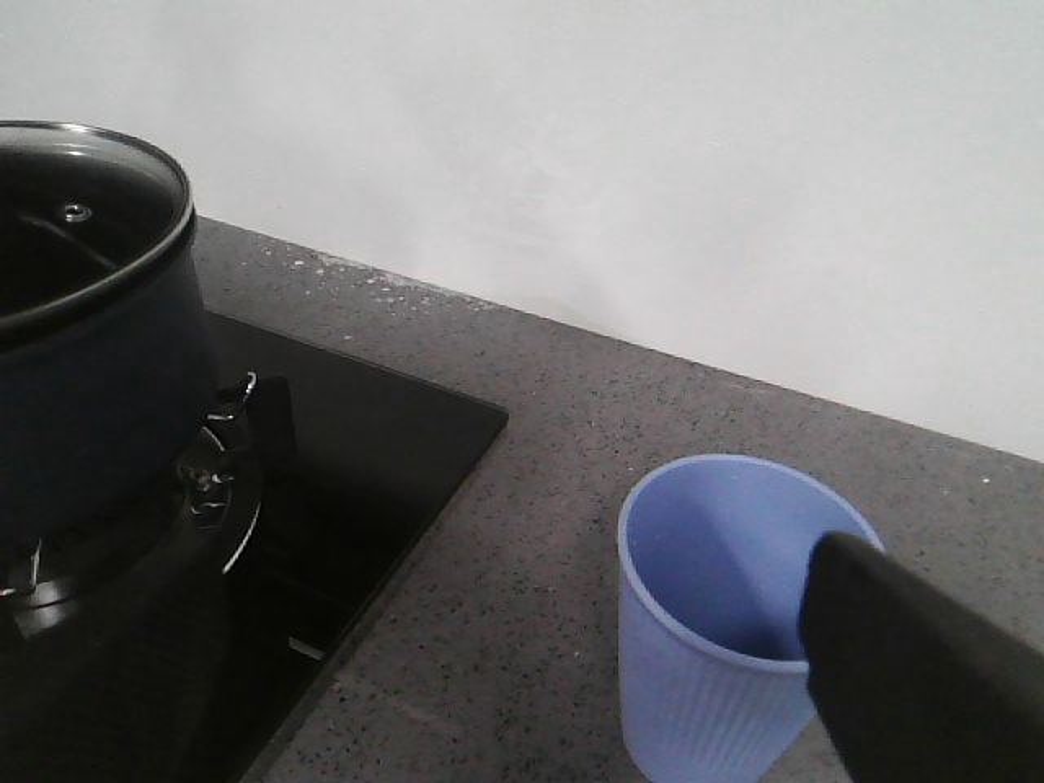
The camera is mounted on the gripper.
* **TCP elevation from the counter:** 20 centimetres
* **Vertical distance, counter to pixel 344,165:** 7 centimetres
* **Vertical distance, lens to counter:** 30 centimetres
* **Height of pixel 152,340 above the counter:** 12 centimetres
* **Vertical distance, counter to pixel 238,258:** 0 centimetres
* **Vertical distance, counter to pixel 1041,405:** 4 centimetres
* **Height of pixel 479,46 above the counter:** 16 centimetres
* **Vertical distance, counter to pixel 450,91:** 14 centimetres
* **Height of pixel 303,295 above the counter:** 0 centimetres
